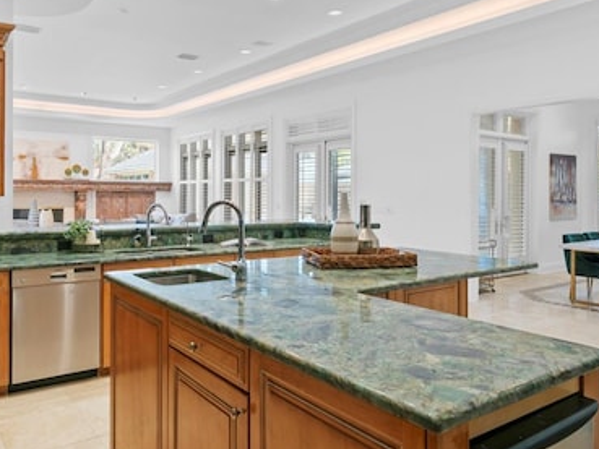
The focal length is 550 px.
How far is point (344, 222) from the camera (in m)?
2.951
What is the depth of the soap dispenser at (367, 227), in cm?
298.5
